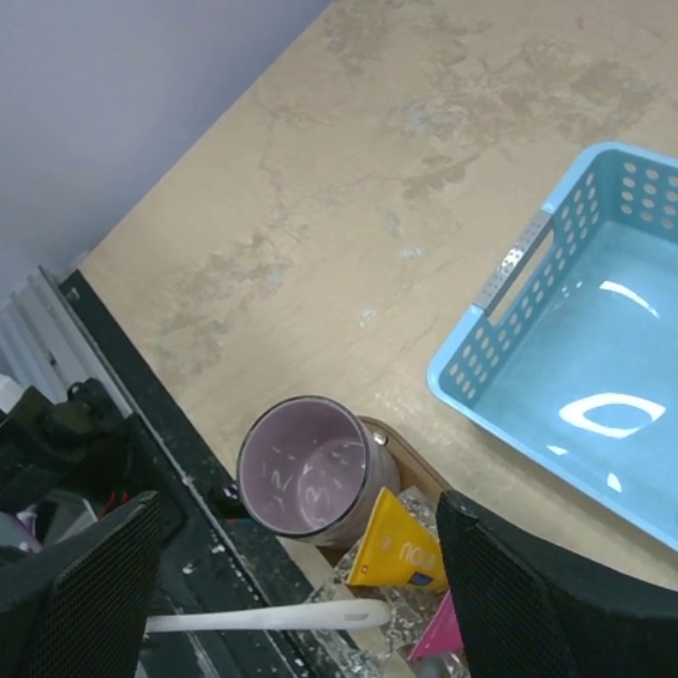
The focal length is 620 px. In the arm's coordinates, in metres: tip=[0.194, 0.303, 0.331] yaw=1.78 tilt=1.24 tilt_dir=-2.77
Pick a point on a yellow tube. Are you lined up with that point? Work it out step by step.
Yellow tube: pixel (397, 561)
Spot straight below the gripper: (502, 598)
Error right in the image: about -0.028 m
Error up in the image: about 0.008 m
Image right, in the arm's axes = (cos(yaw), sin(yaw)) = (cos(1.78), sin(1.78)) = (-0.208, 0.978)
Image up, in the arm's axes = (-sin(yaw), cos(yaw)) = (-0.978, -0.208)
Move = error right * image right + error up * image up = -0.028 * (-0.208, 0.978) + 0.008 * (-0.978, -0.208) = (-0.002, -0.029) m
Target = tip + move = (0.194, 0.303) + (-0.002, -0.029) = (0.192, 0.274) m
Length of the move = sqrt((-0.002)^2 + (-0.029)^2) = 0.029 m
Lined up (within 0.02 m)? 0.029 >= 0.02, so no
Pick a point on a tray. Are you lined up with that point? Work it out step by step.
Tray: pixel (675, 363)
Spot straight below the gripper: (502, 598)
Error right in the image: about 0.137 m
Error up in the image: about 0.143 m
Image right, in the arm's axes = (cos(yaw), sin(yaw)) = (cos(1.78), sin(1.78)) = (-0.208, 0.978)
Image up, in the arm's axes = (-sin(yaw), cos(yaw)) = (-0.978, -0.208)
Move = error right * image right + error up * image up = 0.137 * (-0.208, 0.978) + 0.143 * (-0.978, -0.208) = (-0.168, 0.104) m
Target = tip + move = (0.194, 0.303) + (-0.168, 0.104) = (0.026, 0.407) m
Length of the move = sqrt((-0.168)^2 + 0.104^2) = 0.198 m
Lined up (within 0.02 m)? 0.198 >= 0.02, so no
